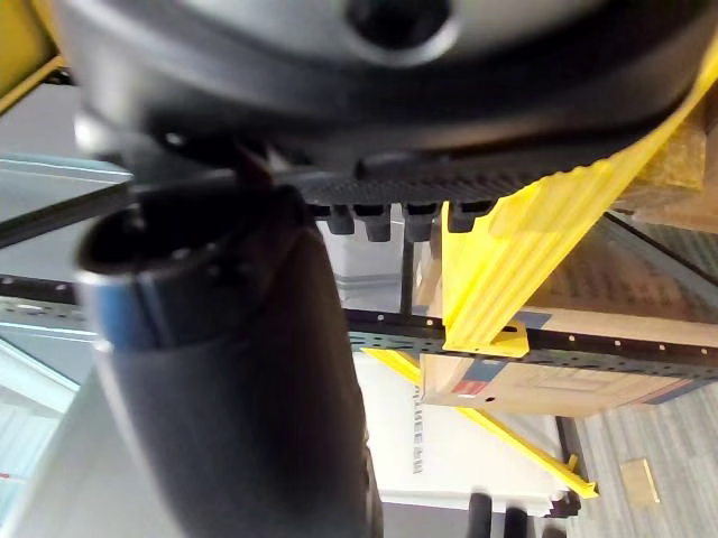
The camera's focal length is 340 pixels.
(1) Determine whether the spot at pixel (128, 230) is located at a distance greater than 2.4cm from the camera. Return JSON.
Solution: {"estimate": true}
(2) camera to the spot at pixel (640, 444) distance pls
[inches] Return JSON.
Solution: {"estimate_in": 37.6}
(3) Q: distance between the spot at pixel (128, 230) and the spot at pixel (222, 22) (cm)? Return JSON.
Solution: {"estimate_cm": 3.2}
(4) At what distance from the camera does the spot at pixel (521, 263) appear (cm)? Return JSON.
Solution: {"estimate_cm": 20.4}
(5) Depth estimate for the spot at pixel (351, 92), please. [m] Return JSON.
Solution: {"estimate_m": 0.048}
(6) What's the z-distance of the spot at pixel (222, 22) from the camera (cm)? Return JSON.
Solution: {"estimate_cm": 4.2}
